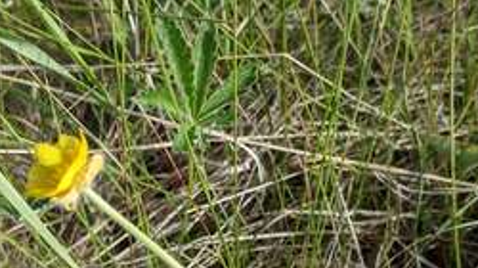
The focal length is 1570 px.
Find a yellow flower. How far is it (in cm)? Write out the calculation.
Pixel: (62, 169)
Edge pixels: (29, 196), (88, 150)
Size in the image = √((88 − 29)² + (196 − 150)²) = 75 px
Real size ≈ 2.1 cm
Distance = focal length × real size / size in the image = 1570 × 2.1 / 75 = 44.0 cm
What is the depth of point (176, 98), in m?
0.558
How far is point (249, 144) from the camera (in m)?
0.612
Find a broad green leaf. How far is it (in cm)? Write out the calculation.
Pixel: (176, 58)
Edge pixels: (165, 20), (192, 104)
Size in the image = √((192 − 165)² + (104 − 20)²) = 88 px
Real size ≈ 3.0 cm
Distance = focal length × real size / size in the image = 1570 × 3.0 / 88 = 53.5 cm
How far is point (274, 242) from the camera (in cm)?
60.8
